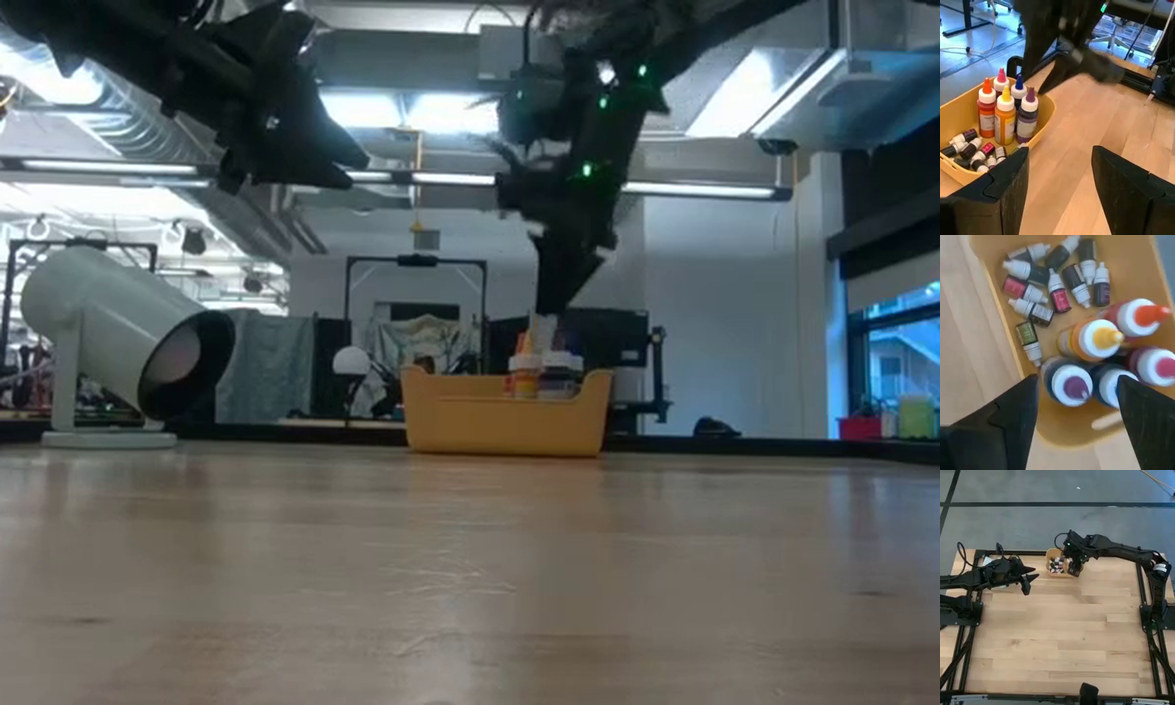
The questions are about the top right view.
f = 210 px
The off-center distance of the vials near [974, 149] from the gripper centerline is 12.9 centimeters to the left.
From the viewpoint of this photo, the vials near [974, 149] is 35.8 centimeters away.
